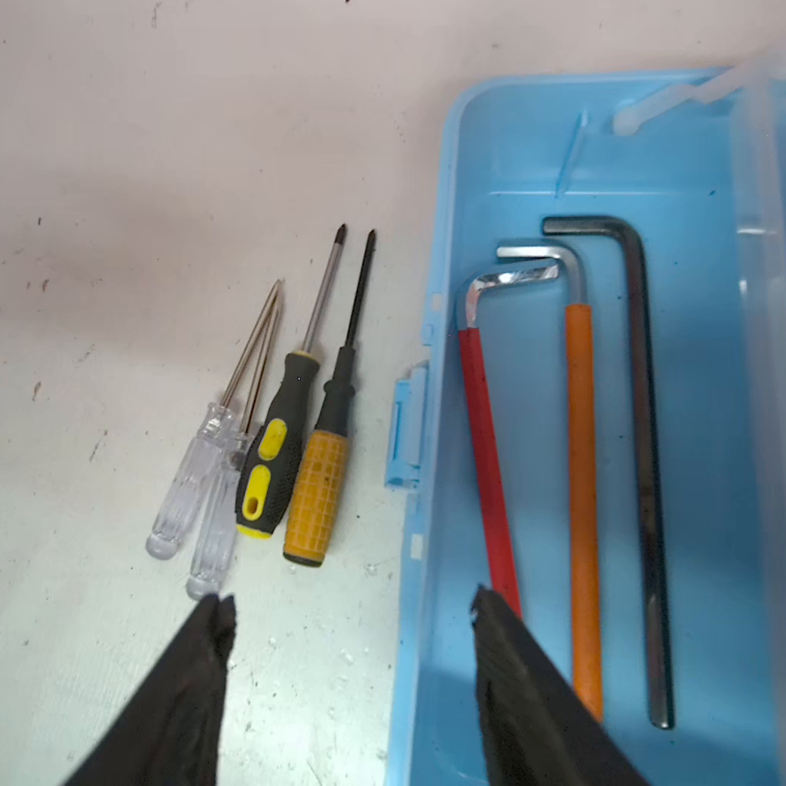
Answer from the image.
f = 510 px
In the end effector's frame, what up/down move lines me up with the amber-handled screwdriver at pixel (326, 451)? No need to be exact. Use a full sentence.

The gripper's vertical error to the amber-handled screwdriver at pixel (326, 451), expressed in its own frame, is 0.06 m down.

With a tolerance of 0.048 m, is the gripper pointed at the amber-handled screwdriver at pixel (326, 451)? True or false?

false

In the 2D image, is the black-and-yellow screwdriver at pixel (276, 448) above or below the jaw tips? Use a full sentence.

The black-and-yellow screwdriver at pixel (276, 448) appears above the jaw tips in the 2D image.

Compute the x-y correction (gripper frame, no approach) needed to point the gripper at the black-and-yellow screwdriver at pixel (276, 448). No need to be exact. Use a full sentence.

The in-plane displacement from the gripper axis to the black-and-yellow screwdriver at pixel (276, 448) amounts to 0.03 m left and 0.06 m down.

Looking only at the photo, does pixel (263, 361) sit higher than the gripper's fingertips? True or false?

True.

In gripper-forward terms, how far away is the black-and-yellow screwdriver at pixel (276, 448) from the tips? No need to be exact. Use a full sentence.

Projected onto the approach axis, the distance from the fingertips to the black-and-yellow screwdriver at pixel (276, 448) comes to 0.13 m.

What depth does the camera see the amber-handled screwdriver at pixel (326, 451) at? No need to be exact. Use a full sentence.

The amber-handled screwdriver at pixel (326, 451) is at a depth of 0.23 m.

